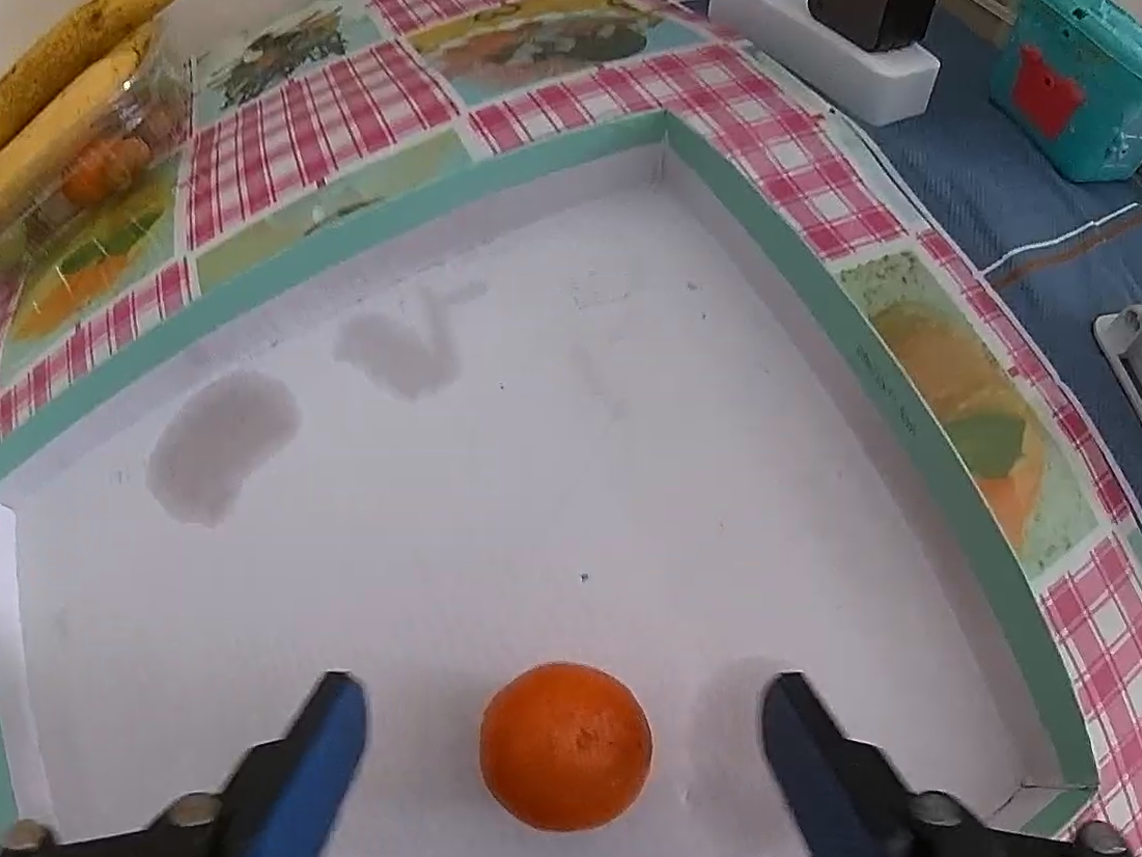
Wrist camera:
Prompt: If I poke the right side of the white power strip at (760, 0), as seen in the image, does it move closer to the orange at (564, 731)? Format: JSON
Response: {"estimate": "yes"}

Prompt: Were the white power strip and the orange at (564, 731) swapped, would the camera then see the white power strip to the right or left of the orange at (564, 731)? Format: JSON
Response: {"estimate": "left"}

